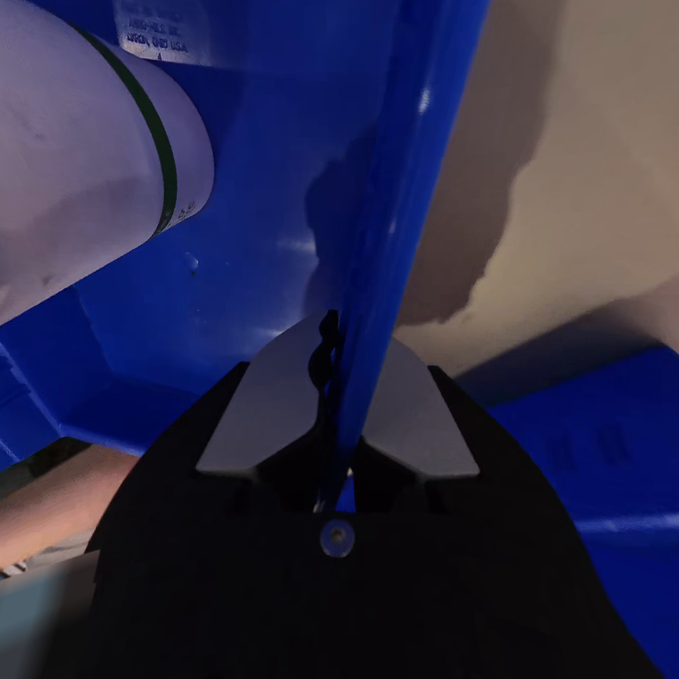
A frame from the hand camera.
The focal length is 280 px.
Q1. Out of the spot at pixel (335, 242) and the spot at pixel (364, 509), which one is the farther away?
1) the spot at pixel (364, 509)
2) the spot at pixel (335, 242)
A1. 2

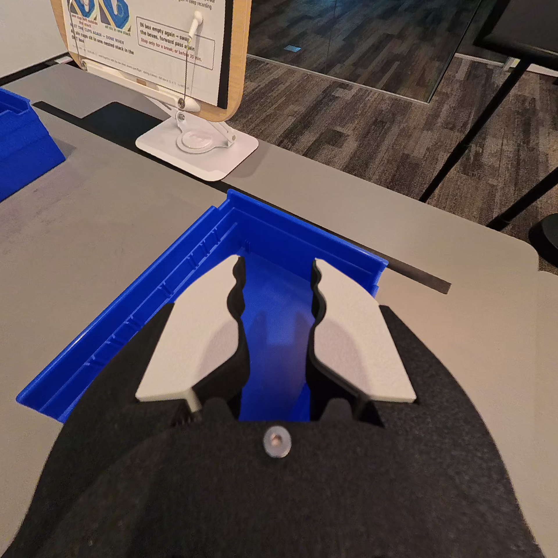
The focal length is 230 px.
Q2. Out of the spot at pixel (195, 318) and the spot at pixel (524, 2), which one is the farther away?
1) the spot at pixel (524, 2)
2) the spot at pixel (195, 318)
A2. 1

